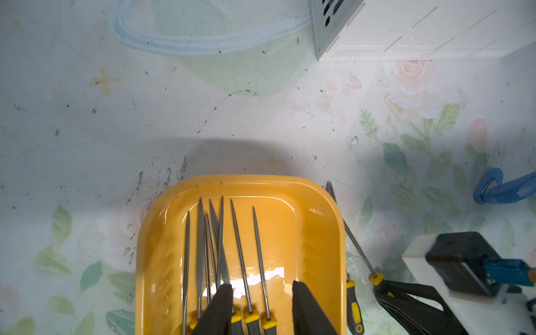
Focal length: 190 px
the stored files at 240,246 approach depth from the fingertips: 9.1 cm
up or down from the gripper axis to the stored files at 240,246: down
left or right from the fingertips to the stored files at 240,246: left
